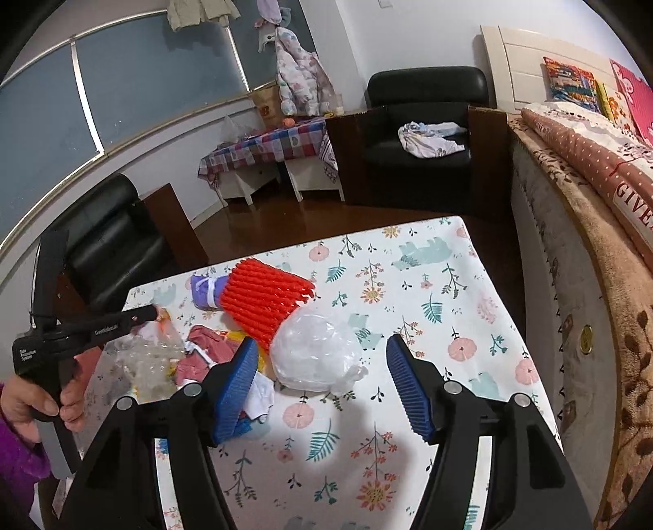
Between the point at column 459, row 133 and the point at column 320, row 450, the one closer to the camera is the point at column 320, row 450.
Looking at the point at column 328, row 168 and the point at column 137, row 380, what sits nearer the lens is the point at column 137, row 380.
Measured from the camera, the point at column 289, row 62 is 121.6 centimeters away.
